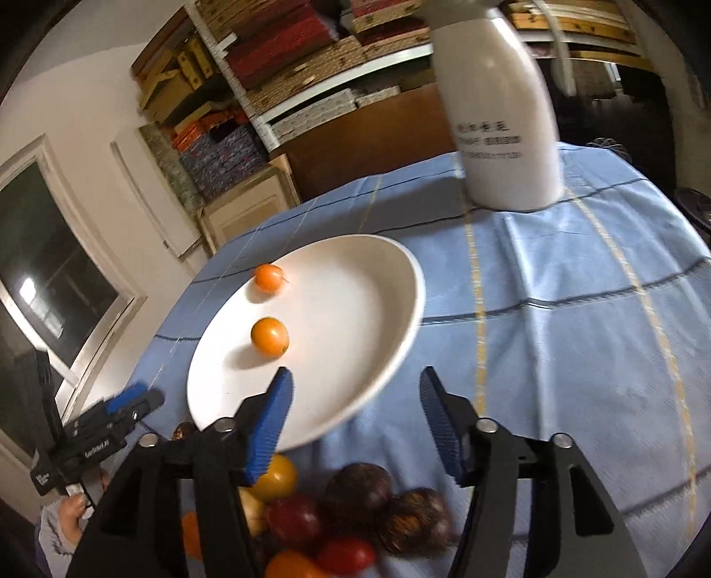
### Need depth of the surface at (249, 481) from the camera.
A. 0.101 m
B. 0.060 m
B

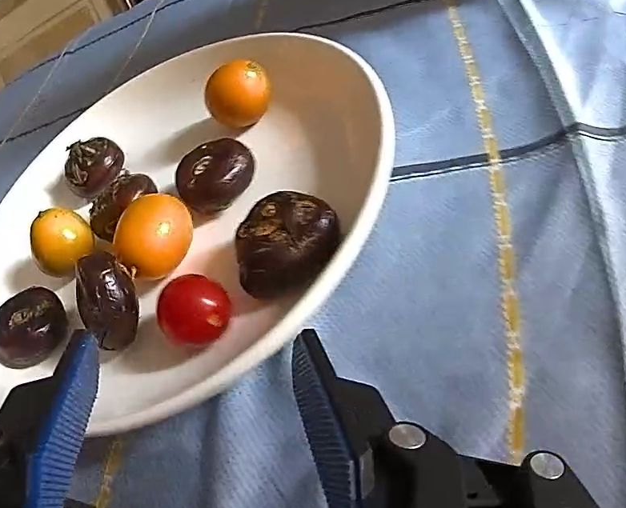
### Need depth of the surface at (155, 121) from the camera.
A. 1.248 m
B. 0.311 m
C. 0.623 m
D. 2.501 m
B

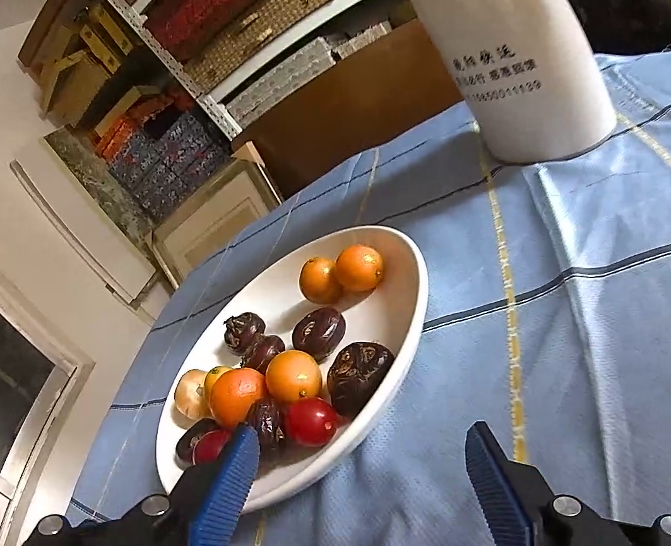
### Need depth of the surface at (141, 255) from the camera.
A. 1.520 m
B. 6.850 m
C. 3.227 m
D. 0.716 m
A

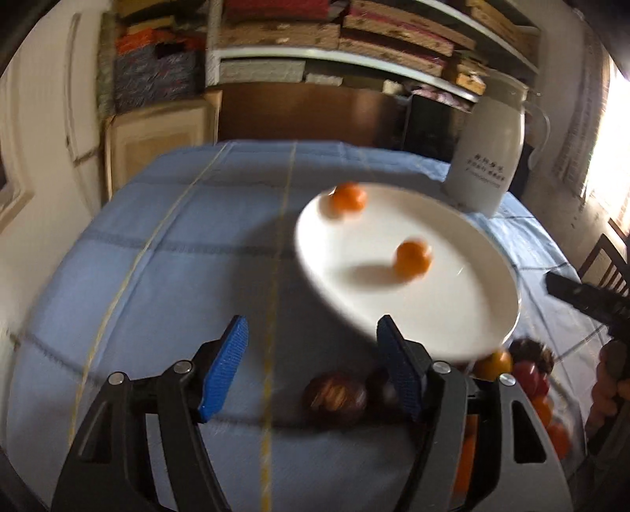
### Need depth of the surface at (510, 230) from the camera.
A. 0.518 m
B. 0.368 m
B

